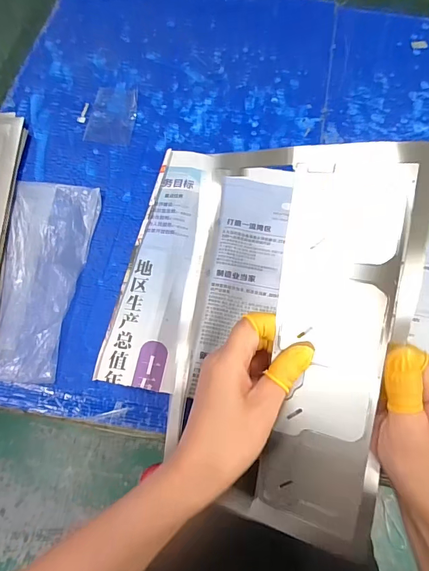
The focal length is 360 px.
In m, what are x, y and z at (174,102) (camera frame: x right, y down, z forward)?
(-0.052, -0.236, 0.463)

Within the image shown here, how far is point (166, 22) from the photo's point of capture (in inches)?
20.10

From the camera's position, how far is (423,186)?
0.222m

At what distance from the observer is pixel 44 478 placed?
3.300 ft

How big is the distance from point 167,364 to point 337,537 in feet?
0.631

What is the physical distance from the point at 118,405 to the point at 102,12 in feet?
1.779

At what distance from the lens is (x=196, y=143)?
1.451ft

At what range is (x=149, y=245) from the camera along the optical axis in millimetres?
387

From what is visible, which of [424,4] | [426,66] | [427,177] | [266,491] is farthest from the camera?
[424,4]

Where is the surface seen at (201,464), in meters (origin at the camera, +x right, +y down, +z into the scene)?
(-0.008, 0.114, 0.229)

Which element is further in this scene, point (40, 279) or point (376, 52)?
point (376, 52)

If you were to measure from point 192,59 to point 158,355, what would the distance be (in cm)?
40.3

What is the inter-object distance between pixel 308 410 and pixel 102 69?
1.601 feet

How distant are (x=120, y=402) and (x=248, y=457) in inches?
5.84

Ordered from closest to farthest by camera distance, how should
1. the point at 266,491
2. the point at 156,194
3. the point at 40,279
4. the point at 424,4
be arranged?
the point at 266,491
the point at 40,279
the point at 156,194
the point at 424,4

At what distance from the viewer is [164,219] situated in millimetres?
398

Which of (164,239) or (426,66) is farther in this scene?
(426,66)

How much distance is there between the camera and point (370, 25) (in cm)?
52.0

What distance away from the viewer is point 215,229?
1.299 ft

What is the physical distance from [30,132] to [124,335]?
0.933ft

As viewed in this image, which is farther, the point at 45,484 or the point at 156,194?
the point at 45,484

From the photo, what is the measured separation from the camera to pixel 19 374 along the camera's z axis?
0.337 metres

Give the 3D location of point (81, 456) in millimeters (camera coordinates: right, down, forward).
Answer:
(-377, 487, 1024)
